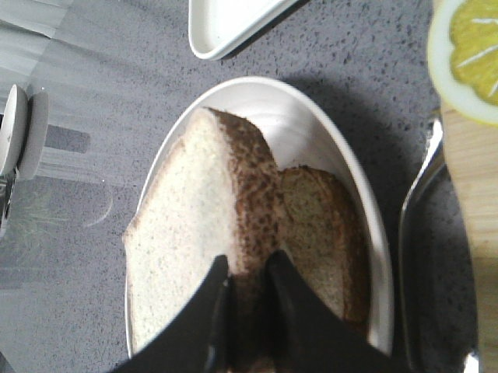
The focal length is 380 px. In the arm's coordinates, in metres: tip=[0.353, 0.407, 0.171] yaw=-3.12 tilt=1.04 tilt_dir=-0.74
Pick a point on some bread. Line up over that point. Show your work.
Bread: pixel (325, 242)
Going straight down, the gripper lands at: (325, 282)
Offset right in the picture ≈ 0.001 m
Offset up in the picture ≈ 0.013 m
Picture right, in the arm's axes = (cos(yaw), sin(yaw)) = (cos(-3.12), sin(-3.12)) = (-1.000, -0.022)
Picture up, in the arm's axes = (-sin(yaw), cos(yaw)) = (0.022, -1.000)
Move = offset right × picture right + offset up × picture up = 0.001 × (-1.000, -0.022) + 0.013 × (0.022, -1.000) = (-0.001, -0.013) m
Goal = tip + move = (0.353, 0.407) + (-0.001, -0.013) = (0.352, 0.394) m
Length of the move = √((-0.001)² + (-0.013)²) = 0.013 m
Lined up to begin with (within 0.02 m)? 0.013 < 0.02, so yes
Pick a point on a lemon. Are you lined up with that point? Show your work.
Lemon: pixel (462, 46)
Going straight down, the gripper lands at: (325, 282)
Offset right in the picture ≈ 0.054 m
Offset up in the picture ≈ 0.067 m
Picture right, in the arm's axes = (cos(yaw), sin(yaw)) = (cos(-3.12), sin(-3.12)) = (-1.000, -0.022)
Picture up, in the arm's axes = (-sin(yaw), cos(yaw)) = (0.022, -1.000)
Move = offset right × picture right + offset up × picture up = 0.054 × (-1.000, -0.022) + 0.067 × (0.022, -1.000) = (-0.053, -0.068) m
Goal = tip + move = (0.353, 0.407) + (-0.053, -0.068) = (0.300, 0.339) m
Length of the move = √((-0.053)² + (-0.068)²) = 0.086 m
Lined up (within 0.02 m)? 0.086 ≥ 0.02, so no
